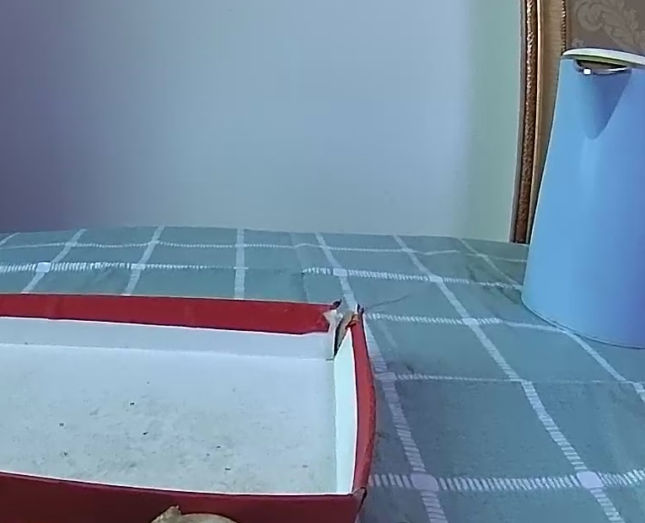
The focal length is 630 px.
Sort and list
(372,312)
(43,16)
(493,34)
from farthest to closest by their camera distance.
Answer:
(43,16) → (493,34) → (372,312)

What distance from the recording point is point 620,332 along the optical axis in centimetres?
48.3

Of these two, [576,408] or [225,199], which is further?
[225,199]

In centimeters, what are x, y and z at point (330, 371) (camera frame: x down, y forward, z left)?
(6.5, 37.5, -0.5)

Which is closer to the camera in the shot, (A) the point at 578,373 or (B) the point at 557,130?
(A) the point at 578,373

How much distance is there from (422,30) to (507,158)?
0.28m

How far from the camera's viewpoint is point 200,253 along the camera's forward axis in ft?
2.07

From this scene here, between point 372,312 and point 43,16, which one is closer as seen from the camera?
point 372,312

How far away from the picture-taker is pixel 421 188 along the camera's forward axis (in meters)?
1.18

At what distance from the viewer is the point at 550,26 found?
960 millimetres

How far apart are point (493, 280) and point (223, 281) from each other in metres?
0.27

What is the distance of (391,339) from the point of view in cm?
44.3

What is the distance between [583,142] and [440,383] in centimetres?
25.3

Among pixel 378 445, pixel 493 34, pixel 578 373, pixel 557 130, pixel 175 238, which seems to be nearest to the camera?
pixel 378 445

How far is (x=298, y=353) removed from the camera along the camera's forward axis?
1.288 ft

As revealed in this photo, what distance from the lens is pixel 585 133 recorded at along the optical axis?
1.592 feet

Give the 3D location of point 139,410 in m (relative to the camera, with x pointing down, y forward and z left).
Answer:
(0.078, 0.316, 0.096)

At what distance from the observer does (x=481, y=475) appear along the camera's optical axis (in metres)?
0.29

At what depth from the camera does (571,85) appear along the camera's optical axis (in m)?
0.49

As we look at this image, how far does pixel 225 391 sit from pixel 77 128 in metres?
1.07

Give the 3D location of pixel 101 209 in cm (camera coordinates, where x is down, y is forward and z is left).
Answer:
(-12.0, 128.5, 46.1)

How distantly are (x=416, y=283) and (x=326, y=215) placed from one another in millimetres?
662

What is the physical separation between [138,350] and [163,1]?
0.99 m
